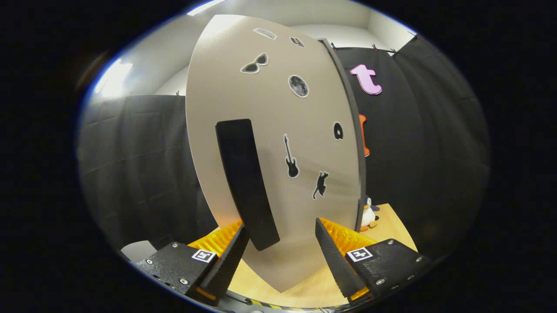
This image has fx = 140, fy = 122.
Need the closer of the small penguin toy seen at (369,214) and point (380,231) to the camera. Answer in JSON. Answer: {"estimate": "point (380,231)"}
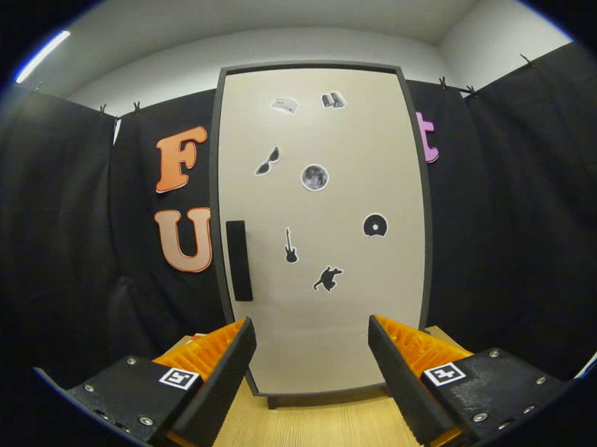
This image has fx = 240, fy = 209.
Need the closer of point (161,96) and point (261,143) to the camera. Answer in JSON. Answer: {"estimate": "point (261,143)"}
